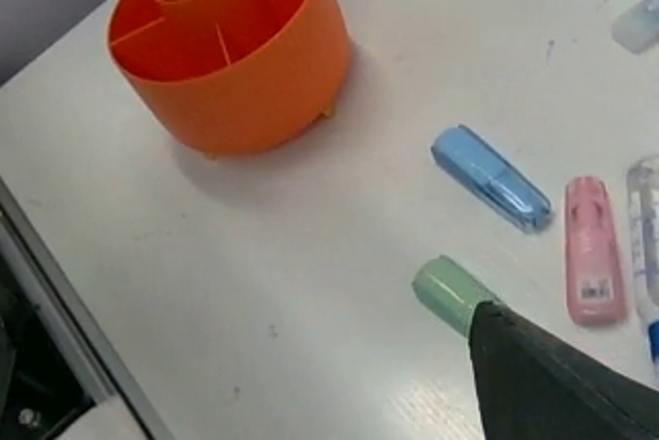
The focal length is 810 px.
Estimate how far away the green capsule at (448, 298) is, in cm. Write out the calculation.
True span ≈ 2.9 cm
Edges: (435, 315), (469, 274)
Span in pixels = sqrt((469 - 435)^2 + (315 - 274)^2) = 53 px
Distance = focal length * true span / span in pixels = 810 * 2.9 / 53 = 44.3 cm
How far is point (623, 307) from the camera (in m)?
0.398
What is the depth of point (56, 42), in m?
0.770
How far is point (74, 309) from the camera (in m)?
0.543
